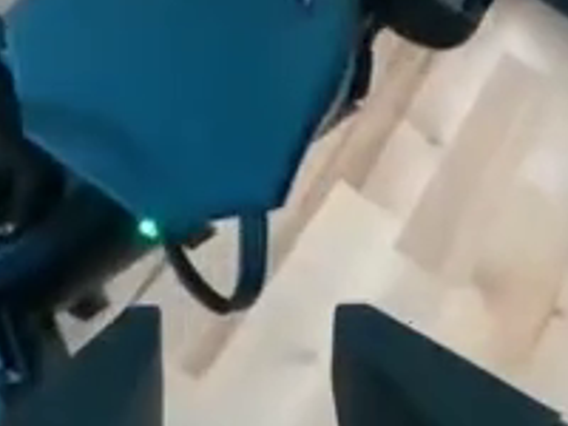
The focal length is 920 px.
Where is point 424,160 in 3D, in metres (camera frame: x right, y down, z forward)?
(0.080, -0.031, 0.551)

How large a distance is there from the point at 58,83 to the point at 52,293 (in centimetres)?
8.9

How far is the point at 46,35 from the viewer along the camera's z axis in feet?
0.57

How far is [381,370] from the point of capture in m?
0.09

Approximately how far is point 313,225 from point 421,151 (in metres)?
0.10

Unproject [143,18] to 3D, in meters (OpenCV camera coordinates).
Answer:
(-0.027, -0.037, 0.174)

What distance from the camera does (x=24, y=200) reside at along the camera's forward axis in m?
0.23

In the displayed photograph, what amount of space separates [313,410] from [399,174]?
0.17 meters

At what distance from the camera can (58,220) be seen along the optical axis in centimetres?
23.6

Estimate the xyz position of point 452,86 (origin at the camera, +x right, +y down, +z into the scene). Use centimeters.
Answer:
(10.5, -8.1, 60.0)

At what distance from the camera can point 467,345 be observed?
48.2cm

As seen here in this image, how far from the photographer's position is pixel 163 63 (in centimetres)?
17.4

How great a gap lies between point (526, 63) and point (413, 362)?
1.925ft

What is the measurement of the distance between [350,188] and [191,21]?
0.34 m

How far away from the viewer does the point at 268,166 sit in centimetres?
17.4

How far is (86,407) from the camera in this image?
0.08 meters

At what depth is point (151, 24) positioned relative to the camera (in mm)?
174
